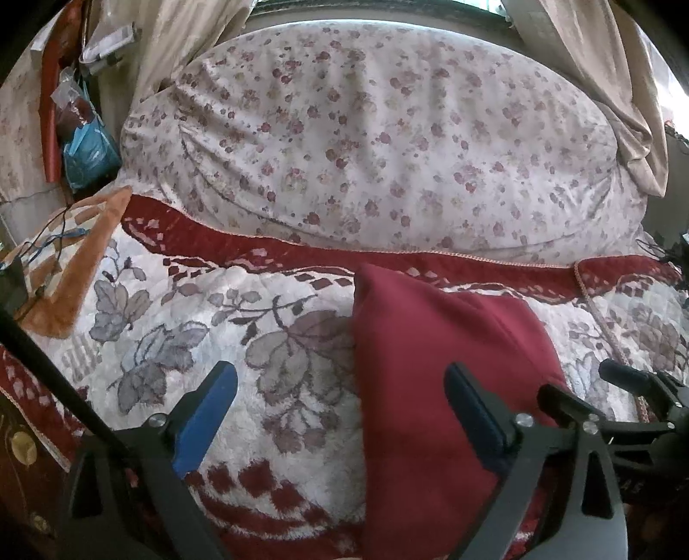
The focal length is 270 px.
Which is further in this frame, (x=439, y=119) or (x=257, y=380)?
(x=439, y=119)

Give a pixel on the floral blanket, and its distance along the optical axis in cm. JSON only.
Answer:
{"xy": [172, 323], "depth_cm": 29.7}

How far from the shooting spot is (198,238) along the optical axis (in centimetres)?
47.3

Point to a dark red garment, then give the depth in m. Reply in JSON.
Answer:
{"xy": [431, 366], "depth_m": 0.185}

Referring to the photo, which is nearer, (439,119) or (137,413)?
(137,413)

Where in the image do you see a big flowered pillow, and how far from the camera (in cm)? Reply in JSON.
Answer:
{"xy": [366, 151], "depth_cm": 45.3}

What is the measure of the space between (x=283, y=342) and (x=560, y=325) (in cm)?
41.4

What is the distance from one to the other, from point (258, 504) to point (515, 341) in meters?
0.259

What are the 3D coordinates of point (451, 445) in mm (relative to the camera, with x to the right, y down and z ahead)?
(71, 101, 137)

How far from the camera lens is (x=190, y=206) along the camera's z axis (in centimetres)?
50.4

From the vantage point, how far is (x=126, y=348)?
0.841 ft

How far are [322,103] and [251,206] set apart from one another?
10.34 inches

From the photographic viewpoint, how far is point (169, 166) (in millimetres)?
494

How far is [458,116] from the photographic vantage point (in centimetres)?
42.3

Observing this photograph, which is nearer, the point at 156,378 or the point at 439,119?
the point at 156,378

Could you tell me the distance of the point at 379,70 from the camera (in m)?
0.402

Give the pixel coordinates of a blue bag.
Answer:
[91, 155]

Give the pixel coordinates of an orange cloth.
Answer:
(73,267)

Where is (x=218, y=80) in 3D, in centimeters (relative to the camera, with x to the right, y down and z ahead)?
(-28.6, -48.9, 42.8)

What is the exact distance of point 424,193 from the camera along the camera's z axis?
18.02 inches

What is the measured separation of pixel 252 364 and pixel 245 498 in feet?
0.440

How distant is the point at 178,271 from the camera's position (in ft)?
1.363
